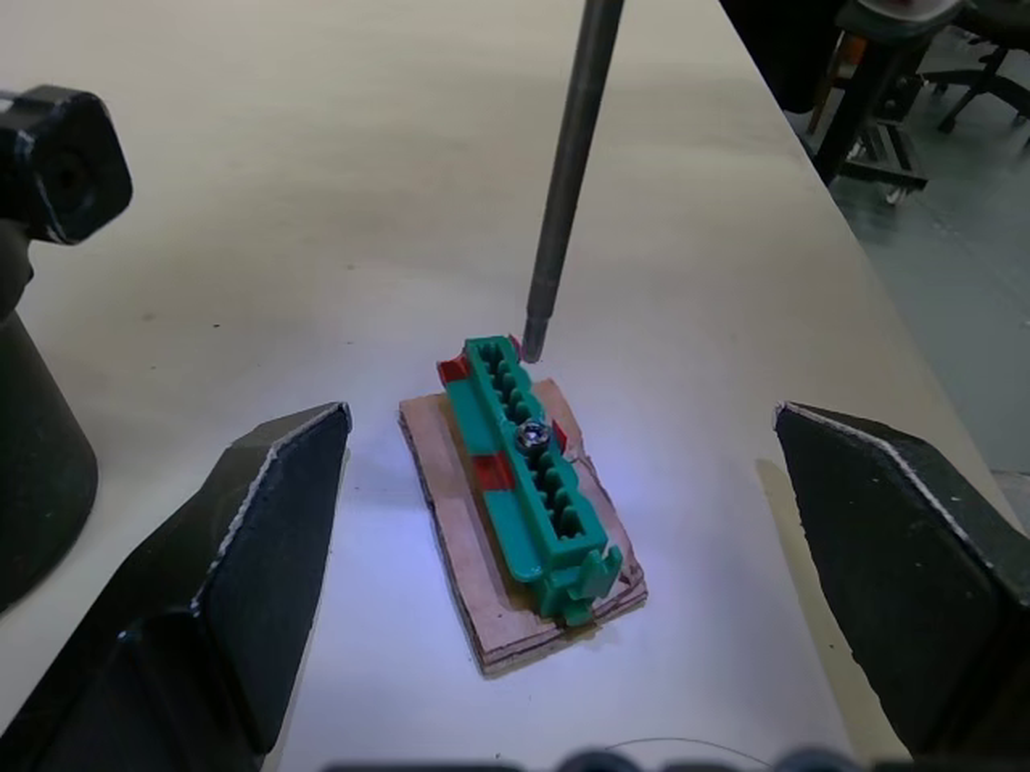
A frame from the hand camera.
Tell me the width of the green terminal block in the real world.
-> 13 mm
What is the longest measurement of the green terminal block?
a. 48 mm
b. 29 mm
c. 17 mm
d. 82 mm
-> a
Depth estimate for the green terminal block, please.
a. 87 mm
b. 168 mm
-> a
